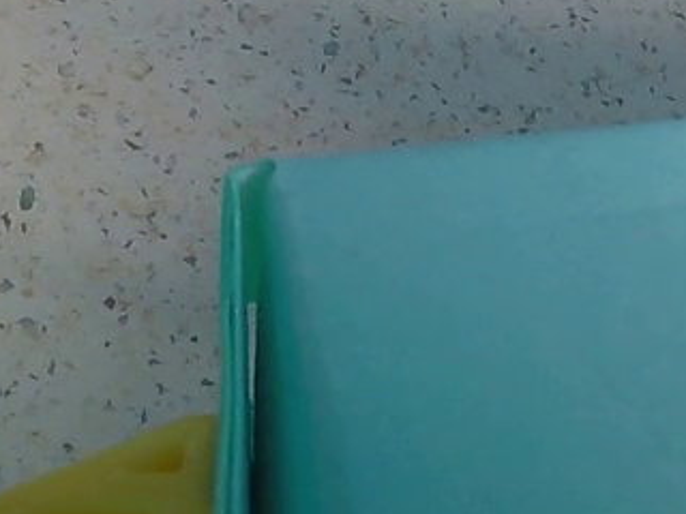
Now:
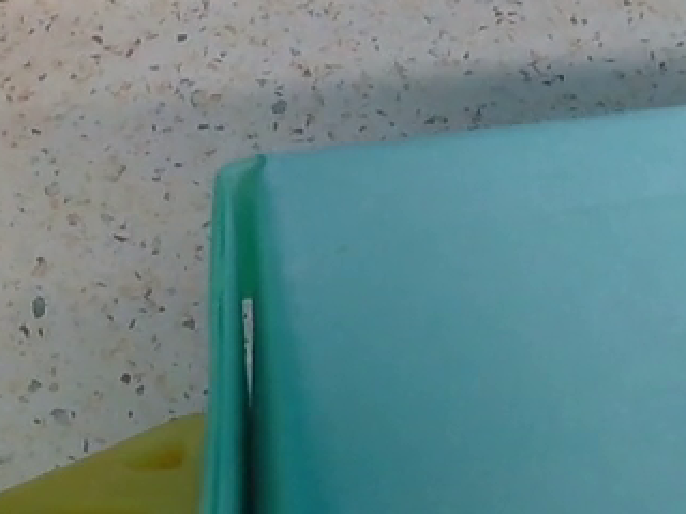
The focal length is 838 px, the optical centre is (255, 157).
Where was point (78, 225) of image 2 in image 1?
[88, 118]
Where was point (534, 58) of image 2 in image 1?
[598, 74]
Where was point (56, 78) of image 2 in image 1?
out of view
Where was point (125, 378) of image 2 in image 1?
[109, 302]
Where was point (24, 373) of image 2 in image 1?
out of view
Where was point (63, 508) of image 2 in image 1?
on the gripper
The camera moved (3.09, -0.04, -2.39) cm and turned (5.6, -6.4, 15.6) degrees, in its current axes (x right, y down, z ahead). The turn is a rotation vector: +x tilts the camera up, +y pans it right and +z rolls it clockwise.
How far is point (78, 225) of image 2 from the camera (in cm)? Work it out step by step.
In image 1: (88, 118)
Lens distortion: small
Without the rotation = (88, 118) rotated by (-5.6, 6.4, -15.6) degrees = (189, 232)
Parallax in x = 189 - 78 = 111 px
Pixels from centre = 189 - 255 = -66 px
Depth = (focal length · move right - pixels from centre · move ahead) / parallax = (838 · 3.09 - (-66) · (-2.39)) / 111 = (2589.42 - 157.74) / 111 = 2431.68 / 111 = 21.9 cm
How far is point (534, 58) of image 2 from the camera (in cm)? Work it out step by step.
In image 1: (598, 74)
Lens distortion: small
Without the rotation = (598, 74) rotated by (-5.6, 6.4, -15.6) degrees = (681, 47)
Parallax in x = 681 - 534 = 147 px
Pixels from centre = 681 - 255 = 426 px
Depth = (focal length · move right - pixels from centre · move ahead) / parallax = (838 · 3.09 - 426 · (-2.39)) / 147 = (2589.42 - (-1018.14)) / 147 = 3607.56 / 147 = 24.5 cm
